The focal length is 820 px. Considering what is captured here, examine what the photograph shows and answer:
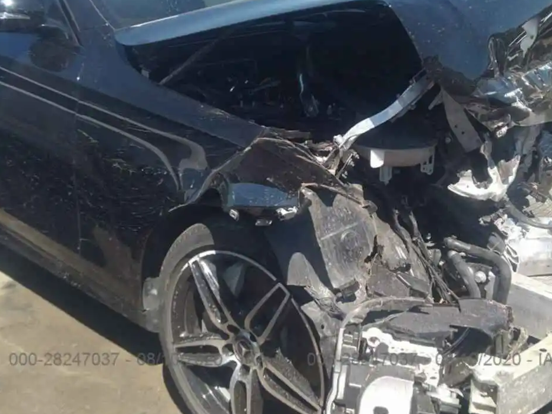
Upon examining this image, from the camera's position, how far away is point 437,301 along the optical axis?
2.59 metres

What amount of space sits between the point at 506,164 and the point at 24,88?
1.73 meters

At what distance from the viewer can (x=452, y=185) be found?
2.58 metres

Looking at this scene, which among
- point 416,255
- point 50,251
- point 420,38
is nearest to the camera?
point 420,38

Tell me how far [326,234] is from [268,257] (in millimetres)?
197

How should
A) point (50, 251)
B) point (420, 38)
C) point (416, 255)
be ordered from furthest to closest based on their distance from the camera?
point (50, 251) → point (416, 255) → point (420, 38)

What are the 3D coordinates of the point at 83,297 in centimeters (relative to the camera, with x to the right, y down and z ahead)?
(-87, 41, 379)

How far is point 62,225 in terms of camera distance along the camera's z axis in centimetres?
310

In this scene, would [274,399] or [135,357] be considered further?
[135,357]

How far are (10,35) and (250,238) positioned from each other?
1.29 meters

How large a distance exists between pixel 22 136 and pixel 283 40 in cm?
106

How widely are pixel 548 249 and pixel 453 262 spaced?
32 cm

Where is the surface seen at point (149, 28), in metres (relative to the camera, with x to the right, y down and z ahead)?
(-0.42, -0.59, 2.71)

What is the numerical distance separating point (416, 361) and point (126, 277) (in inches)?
45.7

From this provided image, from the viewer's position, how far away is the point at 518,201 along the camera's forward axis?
2983 mm

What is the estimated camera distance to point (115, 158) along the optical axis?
277 cm

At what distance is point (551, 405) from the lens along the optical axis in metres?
2.42

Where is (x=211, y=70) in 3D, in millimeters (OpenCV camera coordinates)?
(-222, -467, 2805)

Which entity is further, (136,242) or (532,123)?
(136,242)

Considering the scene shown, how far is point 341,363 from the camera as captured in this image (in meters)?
2.26

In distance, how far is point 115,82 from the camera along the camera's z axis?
2742 mm

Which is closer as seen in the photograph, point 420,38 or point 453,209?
point 420,38

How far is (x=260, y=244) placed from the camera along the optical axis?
249cm
